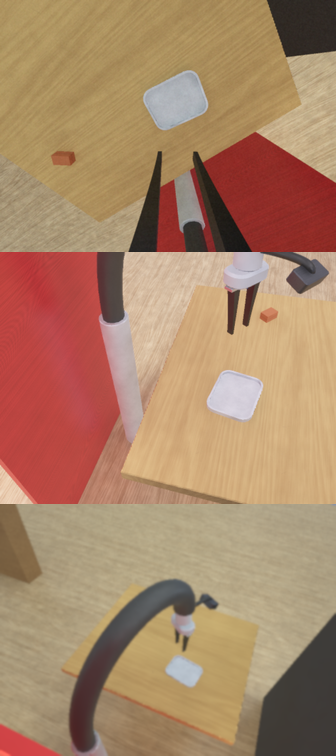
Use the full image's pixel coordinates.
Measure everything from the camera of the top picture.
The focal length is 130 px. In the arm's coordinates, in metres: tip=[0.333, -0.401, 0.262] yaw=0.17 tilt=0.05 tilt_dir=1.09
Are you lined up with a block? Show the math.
Block: pixel (63, 158)
Spot straight below the gripper: (170, 115)
Gap right in the picture ≈ -0.275 m
Gap up in the picture ≈ -0.110 m
Picture right, in the arm's axes = (cos(yaw), sin(yaw)) = (cos(0.17), sin(0.17)) = (0.986, 0.169)
Picture up, in the arm's axes = (-sin(yaw), cos(yaw)) = (-0.169, 0.986)
Move = gap right × picture right + gap up × picture up = -0.275 × (0.986, 0.169) + (-0.110) × (-0.169, 0.986) = (-0.253, -0.155) m
Target = tip + move = (0.333, -0.401) + (-0.253, -0.155) = (0.080, -0.556) m
Distance to move = √((-0.253)² + (-0.155)²) = 0.297 m
Lined up (within 0.02 m)? 0.297 ≥ 0.02, so no
